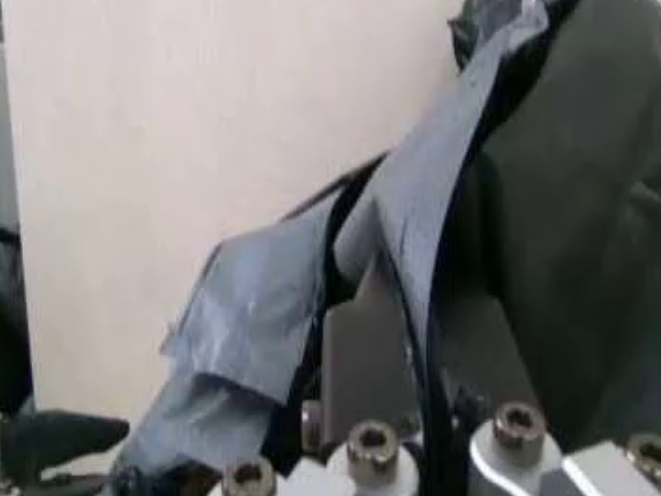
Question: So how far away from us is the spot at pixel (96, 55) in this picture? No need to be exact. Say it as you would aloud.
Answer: Five hundred ninety-seven millimetres

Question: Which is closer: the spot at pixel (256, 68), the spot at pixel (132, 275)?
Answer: The spot at pixel (256, 68)

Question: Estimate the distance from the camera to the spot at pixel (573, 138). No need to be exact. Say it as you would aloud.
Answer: One hundred forty-four millimetres

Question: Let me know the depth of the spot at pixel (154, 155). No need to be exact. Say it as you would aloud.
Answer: Five hundred seventy-two millimetres

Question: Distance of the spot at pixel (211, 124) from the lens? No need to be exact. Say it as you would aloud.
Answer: Five hundred twenty-one millimetres

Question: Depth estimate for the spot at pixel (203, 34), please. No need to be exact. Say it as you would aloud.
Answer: Five hundred eight millimetres

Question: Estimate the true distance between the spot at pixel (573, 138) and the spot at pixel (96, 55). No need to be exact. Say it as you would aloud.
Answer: Five hundred forty-seven millimetres

